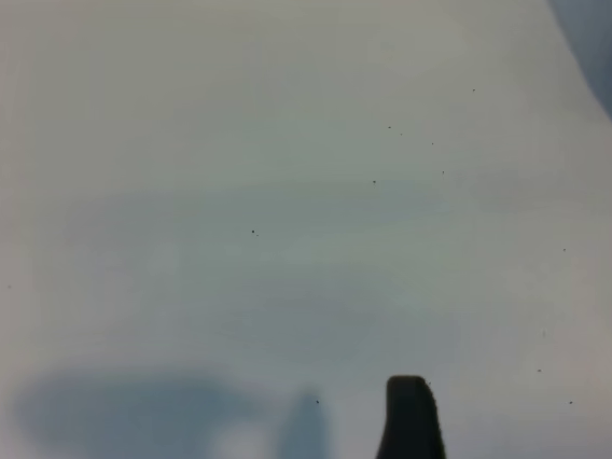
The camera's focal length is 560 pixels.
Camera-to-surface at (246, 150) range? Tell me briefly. The depth at the surface at (246, 150) is 13.8 inches.
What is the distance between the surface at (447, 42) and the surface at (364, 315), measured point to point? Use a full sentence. The straight-line distance between the surface at (447, 42) and the surface at (364, 315) is 8.5 inches.
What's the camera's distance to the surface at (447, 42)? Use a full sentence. The distance between the lens and the surface at (447, 42) is 15.5 inches.
